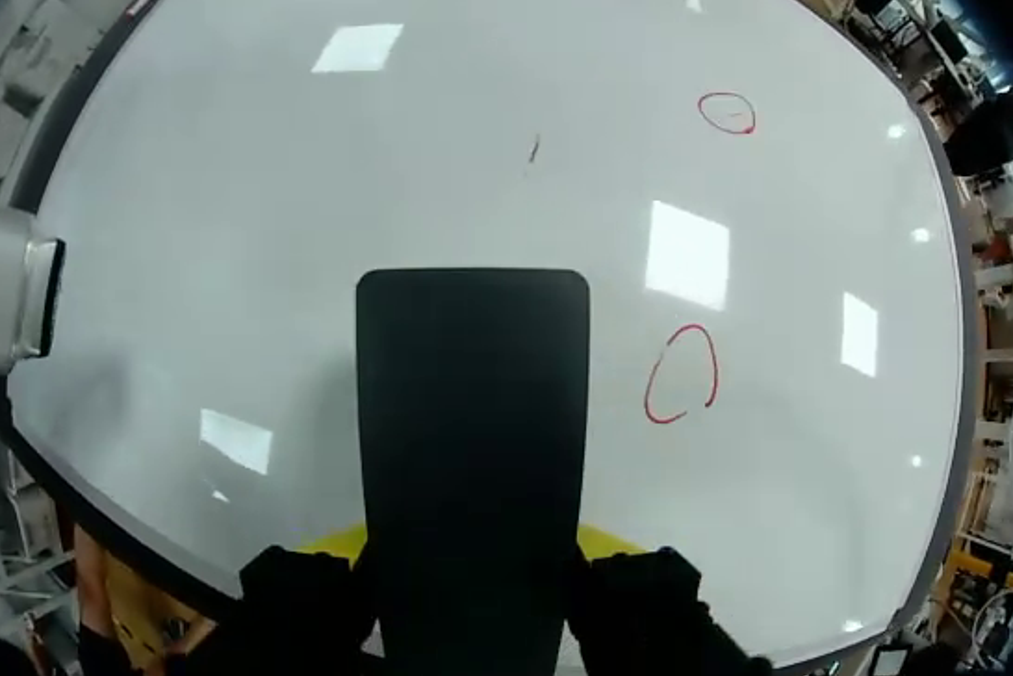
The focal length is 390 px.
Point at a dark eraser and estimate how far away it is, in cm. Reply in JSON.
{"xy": [474, 463], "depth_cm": 8.2}
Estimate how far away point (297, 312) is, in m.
0.154
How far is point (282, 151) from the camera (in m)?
0.153
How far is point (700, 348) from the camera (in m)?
0.145
